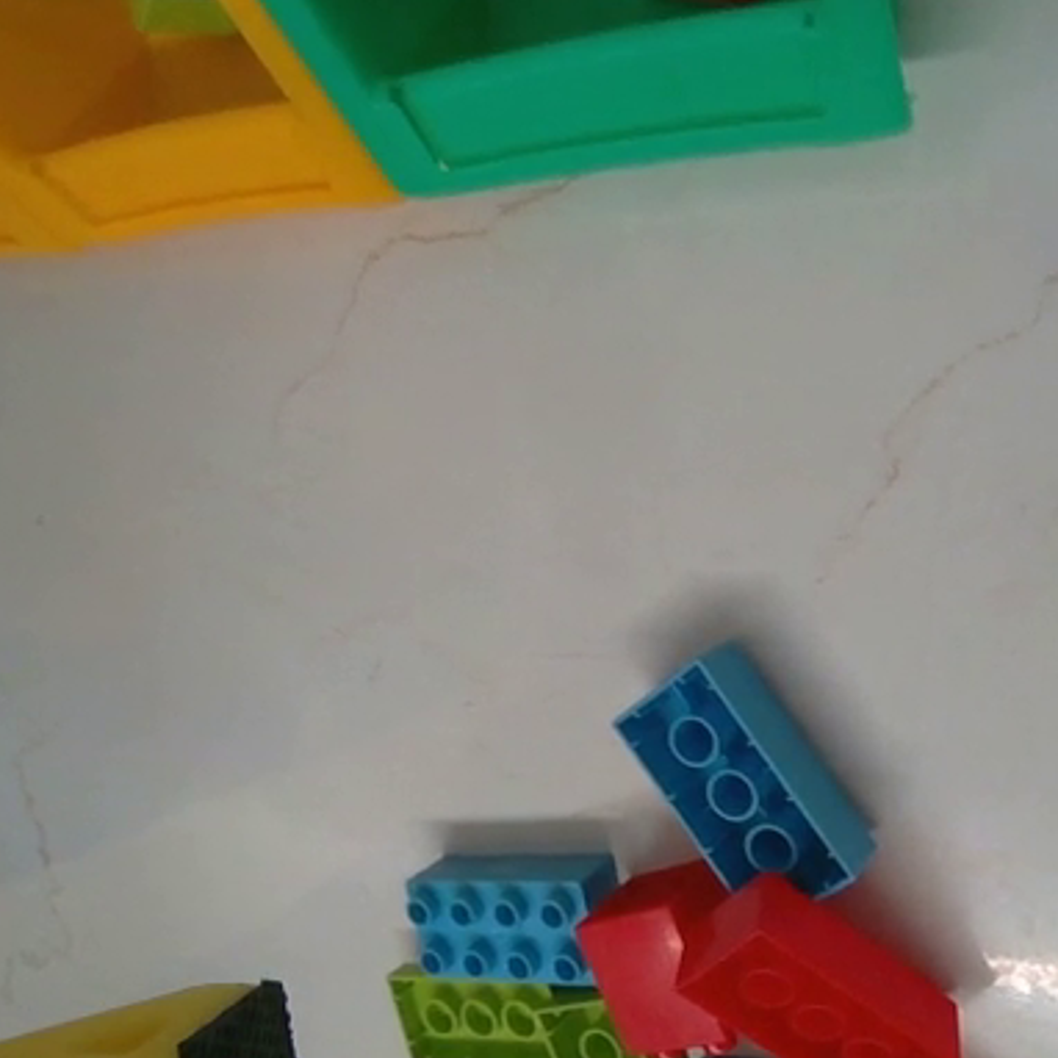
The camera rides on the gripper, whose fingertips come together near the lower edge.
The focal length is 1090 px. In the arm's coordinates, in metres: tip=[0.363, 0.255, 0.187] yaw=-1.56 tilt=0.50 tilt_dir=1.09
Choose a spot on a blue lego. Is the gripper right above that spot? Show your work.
Blue lego: at (494, 915)
Going straight down, the gripper lands at: (1020, 636)
Offset right in the image ≈ -0.133 m
Offset up in the image ≈ -0.091 m
Image right, in the arm's axes = (cos(yaw), sin(yaw)) = (cos(-1.56), sin(-1.56)) = (0.011, -1.000)
Image up, in the arm's axes = (-sin(yaw), cos(yaw)) = (1.000, 0.011)
Move = offset right × image right + offset up × image up = -0.133 × (0.011, -1.000) + (-0.091) × (1.000, 0.011) = (-0.092, 0.132) m
Target = tip + move = (0.363, 0.255) + (-0.092, 0.132) = (0.271, 0.387) m
Length of the move = √((-0.092)² + 0.132²) = 0.161 m
Lined up (within 0.02 m)? 0.161 ≥ 0.02, so no
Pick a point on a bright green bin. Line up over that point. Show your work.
Bright green bin: at (469, 84)
Going straight down, the gripper lands at: (1020, 636)
Offset right in the image ≈ -0.111 m
Offset up in the image ≈ 0.115 m
Image right, in the arm's axes = (cos(yaw), sin(yaw)) = (cos(-1.56), sin(-1.56)) = (0.011, -1.000)
Image up, in the arm's axes = (-sin(yaw), cos(yaw)) = (1.000, 0.011)
Move = offset right × image right + offset up × image up = -0.111 × (0.011, -1.000) + 0.115 × (1.000, 0.011) = (0.114, 0.112) m
Target = tip + move = (0.363, 0.255) + (0.114, 0.112) = (0.477, 0.367) m
Length of the move = √(0.114² + 0.112²) = 0.160 m
Lined up before the move (within 0.02 m)? 0.160 ≥ 0.02, so no
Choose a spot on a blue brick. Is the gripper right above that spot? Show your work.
Blue brick: at (721, 746)
Going straight down, the gripper lands at: (1020, 636)
Offset right in the image ≈ -0.064 m
Offset up in the image ≈ -0.029 m
Image right, in the arm's axes = (cos(yaw), sin(yaw)) = (cos(-1.56), sin(-1.56)) = (0.011, -1.000)
Image up, in the arm's axes = (-sin(yaw), cos(yaw)) = (1.000, 0.011)
Move = offset right × image right + offset up × image up = -0.064 × (0.011, -1.000) + (-0.029) × (1.000, 0.011) = (-0.030, 0.064) m
Target = tip + move = (0.363, 0.255) + (-0.030, 0.064) = (0.333, 0.319) m
Length of the move = √((-0.030)² + 0.064²) = 0.071 m
Lined up (within 0.02 m)? 0.071 ≥ 0.02, so no
